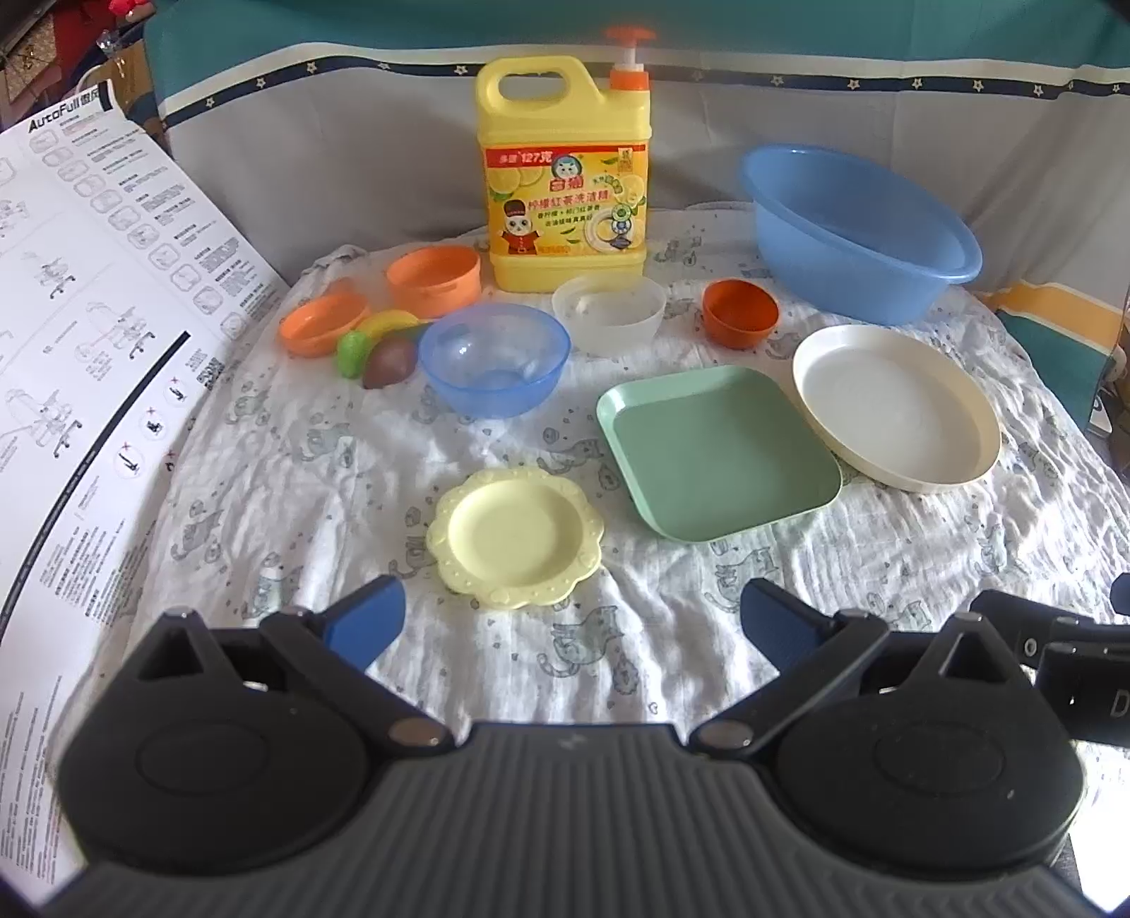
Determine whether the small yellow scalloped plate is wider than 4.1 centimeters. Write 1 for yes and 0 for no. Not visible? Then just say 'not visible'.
1
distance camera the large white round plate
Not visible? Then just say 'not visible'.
36.7 centimeters
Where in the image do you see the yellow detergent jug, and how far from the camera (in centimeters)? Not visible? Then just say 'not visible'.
(x=565, y=181), 40.8 centimeters
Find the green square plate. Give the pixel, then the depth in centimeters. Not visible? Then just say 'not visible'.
(x=717, y=452), 34.1 centimeters
